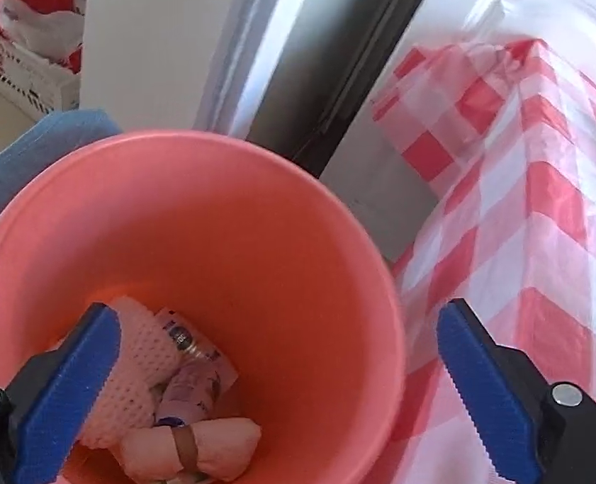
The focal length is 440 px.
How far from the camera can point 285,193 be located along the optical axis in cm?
26.3

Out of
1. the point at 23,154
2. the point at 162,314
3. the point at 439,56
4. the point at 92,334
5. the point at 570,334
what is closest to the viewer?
the point at 92,334

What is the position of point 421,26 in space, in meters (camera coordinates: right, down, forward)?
(0.166, -0.279, 0.508)

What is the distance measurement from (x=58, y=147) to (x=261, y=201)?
0.132 m

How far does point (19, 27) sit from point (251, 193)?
802 millimetres

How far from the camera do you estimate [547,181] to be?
23.7 centimetres

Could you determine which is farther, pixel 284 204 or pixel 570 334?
pixel 284 204

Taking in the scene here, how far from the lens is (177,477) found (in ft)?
0.856

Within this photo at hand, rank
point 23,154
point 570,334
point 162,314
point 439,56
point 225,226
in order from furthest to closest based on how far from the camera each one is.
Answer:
point 439,56, point 162,314, point 225,226, point 23,154, point 570,334

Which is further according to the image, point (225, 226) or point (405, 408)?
point (225, 226)

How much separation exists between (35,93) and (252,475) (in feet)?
2.744

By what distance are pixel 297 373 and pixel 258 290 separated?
0.223 feet

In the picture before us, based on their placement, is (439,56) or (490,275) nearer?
(490,275)

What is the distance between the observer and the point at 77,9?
855 millimetres

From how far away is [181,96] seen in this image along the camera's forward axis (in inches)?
13.88

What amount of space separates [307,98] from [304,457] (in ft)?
2.010

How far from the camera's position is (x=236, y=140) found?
24.6 cm

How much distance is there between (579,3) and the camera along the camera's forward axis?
0.391 m

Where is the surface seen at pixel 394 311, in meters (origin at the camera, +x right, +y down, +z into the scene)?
(0.052, 0.038, 0.232)

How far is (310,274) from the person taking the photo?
0.282 m

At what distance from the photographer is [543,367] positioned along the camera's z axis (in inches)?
6.13

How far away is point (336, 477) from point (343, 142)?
578 millimetres

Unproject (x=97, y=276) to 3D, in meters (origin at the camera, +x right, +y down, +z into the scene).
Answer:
(-0.152, 0.030, 0.309)
